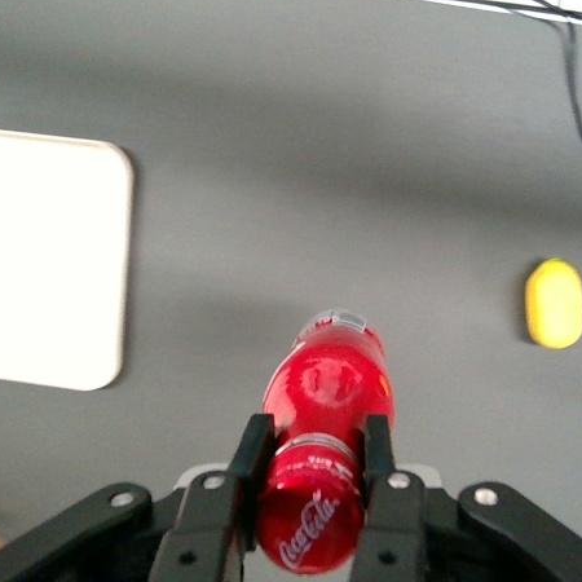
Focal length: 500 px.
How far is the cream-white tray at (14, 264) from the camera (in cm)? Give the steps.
Actual size ≈ 26.9 cm
Edges: (15, 381), (30, 133)
Apparent size = √((30 − 15)² + (381 − 133)²) = 248 px
Distance from the camera = focal length × actual size ÷ apparent size = 500 × 26.9 ÷ 248 = 54.2 cm
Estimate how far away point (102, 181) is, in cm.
51.8
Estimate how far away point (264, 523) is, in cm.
12.0
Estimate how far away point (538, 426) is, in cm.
52.6
